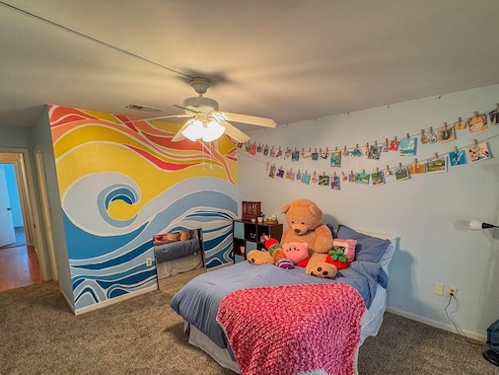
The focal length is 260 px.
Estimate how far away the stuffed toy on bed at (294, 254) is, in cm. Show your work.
Edge pixels: (283, 252), (308, 252)
True size ≈ 28.5 cm
Size in pixels = 308 − 283 = 25 px
Distance = focal length × true size / size in pixels = 260 × 28.5 / 25 = 296.4 cm
